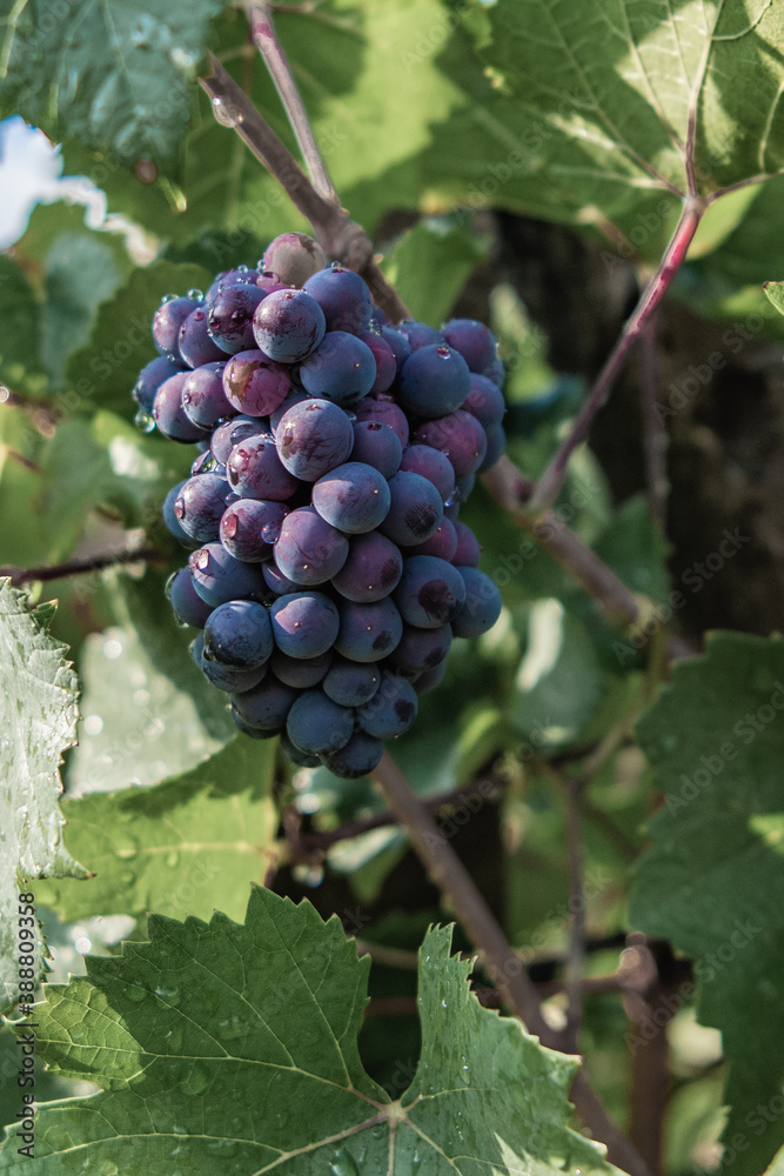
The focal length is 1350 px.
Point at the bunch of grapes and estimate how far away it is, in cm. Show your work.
Position in the image: (321, 496)
Edge pixels: (293, 233), (354, 774)
Size in pixels = sqrt((354 - 293)^2 + (774 - 233)^2) = 544 px
Real size: about 11.7 cm
Depth = focal length * real size / size in pixels = 1350 * 11.7 / 544 = 29.0 cm
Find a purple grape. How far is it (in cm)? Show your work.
Position in the image: (314, 439)
Edge pixels: (292, 473), (335, 405)
Size in pixels = sqrt((335 - 292)^2 + (473 - 405)^2) = 80 px
Real size: about 1.7 cm
Depth = focal length * real size / size in pixels = 1350 * 1.7 / 80 = 28.7 cm
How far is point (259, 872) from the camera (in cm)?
37.2
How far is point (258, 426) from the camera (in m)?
0.292
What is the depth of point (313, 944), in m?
0.303
